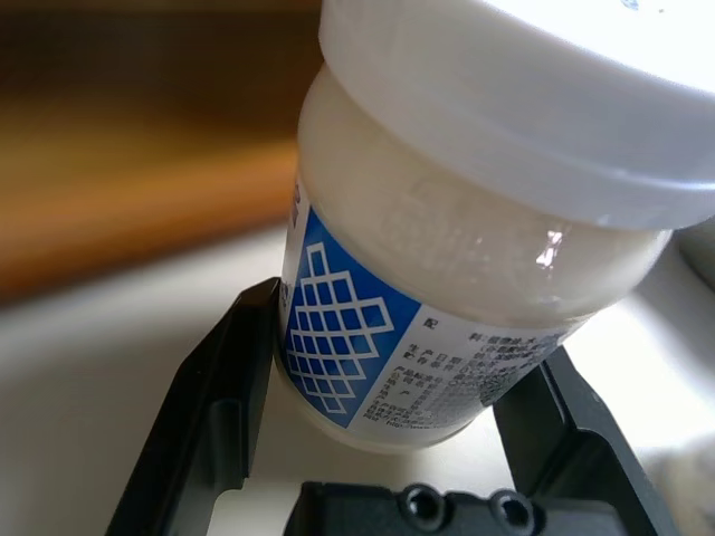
pixel (327, 379) z-depth (inches): 3
pixel (472, 287) z-depth (inches): 2
pixel (692, 348) z-depth (inches): 6
pixel (295, 306) z-depth (inches): 3
pixel (680, 362) z-depth (inches): 6
pixel (670, 193) z-depth (inches): 2
range pixel (692, 348) to pixel (160, 432) (inches): 7
